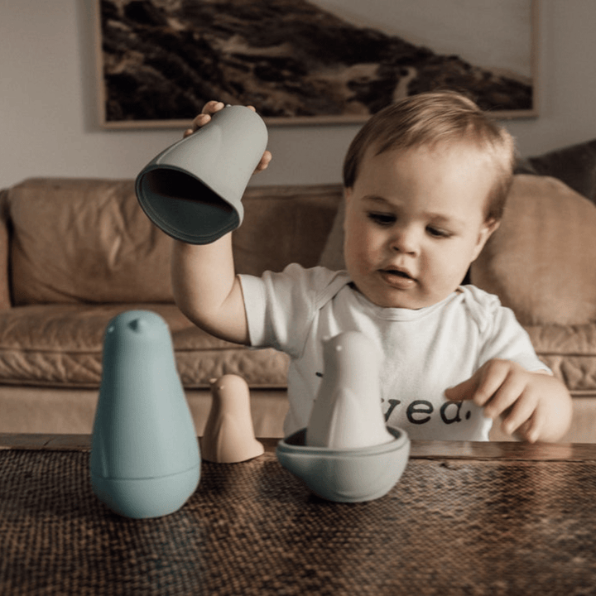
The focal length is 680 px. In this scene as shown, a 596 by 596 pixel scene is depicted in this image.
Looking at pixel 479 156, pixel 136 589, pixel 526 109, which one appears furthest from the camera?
pixel 526 109

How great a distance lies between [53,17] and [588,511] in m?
3.45

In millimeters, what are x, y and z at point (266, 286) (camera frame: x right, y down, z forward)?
(-40, -14, 862)

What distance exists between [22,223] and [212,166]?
2.35 meters

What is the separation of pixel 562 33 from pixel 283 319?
107 inches

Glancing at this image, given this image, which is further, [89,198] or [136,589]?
[89,198]

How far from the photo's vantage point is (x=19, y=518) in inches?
18.8

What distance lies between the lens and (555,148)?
3066 millimetres

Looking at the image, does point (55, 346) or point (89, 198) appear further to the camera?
point (89, 198)

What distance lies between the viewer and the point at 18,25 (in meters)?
3.30

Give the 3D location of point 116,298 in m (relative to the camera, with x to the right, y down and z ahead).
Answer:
(-0.66, 0.00, 2.51)

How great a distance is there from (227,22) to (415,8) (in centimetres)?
85

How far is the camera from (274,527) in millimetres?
458

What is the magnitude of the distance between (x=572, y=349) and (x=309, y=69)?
6.45 ft

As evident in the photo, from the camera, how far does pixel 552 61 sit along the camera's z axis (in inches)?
119

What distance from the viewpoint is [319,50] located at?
311cm

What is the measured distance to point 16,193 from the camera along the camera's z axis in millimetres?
2648

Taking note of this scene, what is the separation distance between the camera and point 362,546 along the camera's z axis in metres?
0.43

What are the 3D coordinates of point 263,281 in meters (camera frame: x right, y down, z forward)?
(-0.04, -0.02, 0.87)

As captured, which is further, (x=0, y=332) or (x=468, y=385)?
(x=0, y=332)

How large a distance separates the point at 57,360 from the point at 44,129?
6.03 feet

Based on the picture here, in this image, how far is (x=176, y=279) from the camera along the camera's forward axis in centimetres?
75

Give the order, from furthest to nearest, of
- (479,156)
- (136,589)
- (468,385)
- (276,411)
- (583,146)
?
(583,146), (276,411), (479,156), (468,385), (136,589)
